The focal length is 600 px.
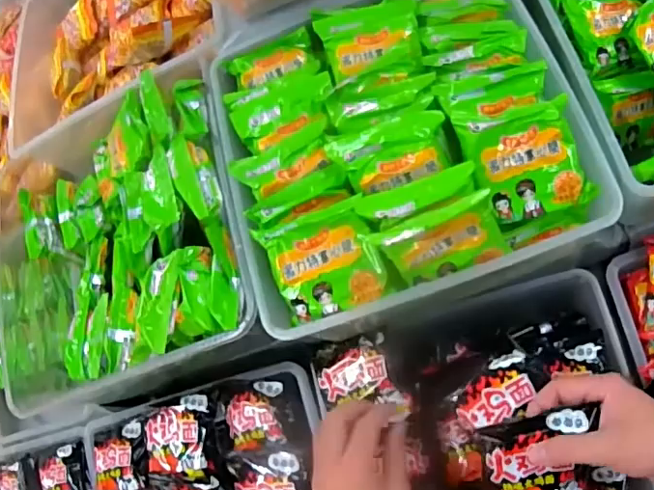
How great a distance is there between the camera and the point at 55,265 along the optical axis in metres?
0.831

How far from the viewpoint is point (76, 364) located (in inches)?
22.78

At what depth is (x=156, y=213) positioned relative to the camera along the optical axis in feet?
1.711

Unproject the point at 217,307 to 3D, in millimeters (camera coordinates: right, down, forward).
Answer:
(-91, 50, 483)

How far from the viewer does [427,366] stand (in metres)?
0.599

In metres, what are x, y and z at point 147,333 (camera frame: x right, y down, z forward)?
(-0.157, 0.074, 0.496)

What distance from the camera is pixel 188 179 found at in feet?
1.744

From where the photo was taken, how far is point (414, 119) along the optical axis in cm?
45.4

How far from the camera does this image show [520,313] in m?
0.636

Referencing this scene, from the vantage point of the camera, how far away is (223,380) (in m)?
0.619

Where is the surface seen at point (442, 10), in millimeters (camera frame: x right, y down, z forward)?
(100, -218, 510)

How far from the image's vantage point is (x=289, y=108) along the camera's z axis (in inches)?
20.97
